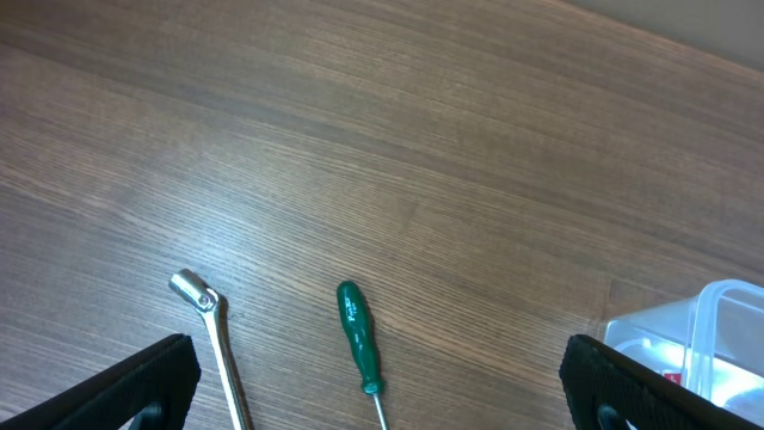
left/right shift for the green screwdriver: left: 2 centimetres
